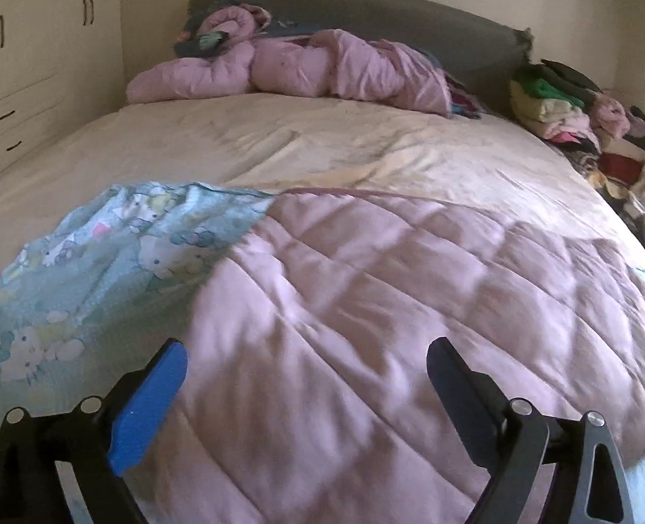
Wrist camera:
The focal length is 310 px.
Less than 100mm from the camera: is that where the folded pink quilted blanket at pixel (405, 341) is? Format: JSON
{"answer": false}
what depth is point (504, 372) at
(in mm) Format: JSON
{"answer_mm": 124}
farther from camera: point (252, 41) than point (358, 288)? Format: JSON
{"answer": true}
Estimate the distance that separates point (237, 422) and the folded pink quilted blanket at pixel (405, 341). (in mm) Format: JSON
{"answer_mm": 90}
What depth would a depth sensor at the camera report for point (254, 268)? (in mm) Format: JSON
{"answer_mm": 194}
